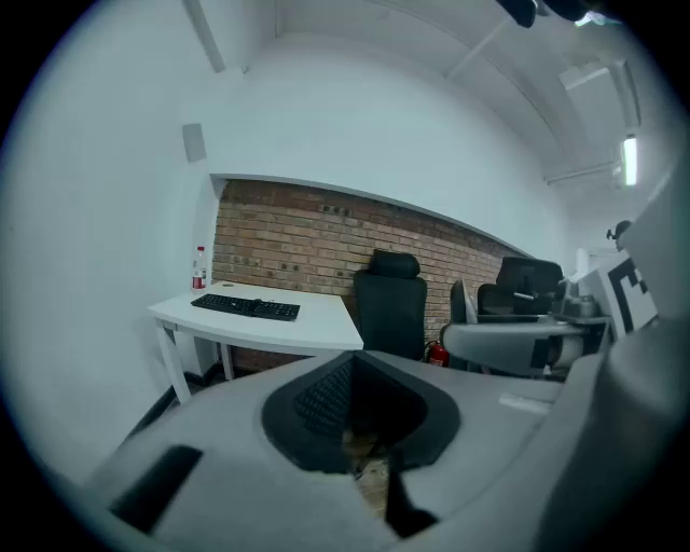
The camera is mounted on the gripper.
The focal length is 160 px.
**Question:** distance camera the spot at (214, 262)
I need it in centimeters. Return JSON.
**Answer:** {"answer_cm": 91.0}

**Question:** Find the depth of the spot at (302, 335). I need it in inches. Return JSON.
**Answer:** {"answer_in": 19.2}

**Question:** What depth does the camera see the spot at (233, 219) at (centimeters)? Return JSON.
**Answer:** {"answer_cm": 90.8}

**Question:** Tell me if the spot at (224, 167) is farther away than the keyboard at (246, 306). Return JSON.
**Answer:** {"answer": true}

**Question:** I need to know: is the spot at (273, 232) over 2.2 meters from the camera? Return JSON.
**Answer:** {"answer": false}

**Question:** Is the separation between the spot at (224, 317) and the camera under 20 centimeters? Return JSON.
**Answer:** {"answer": false}

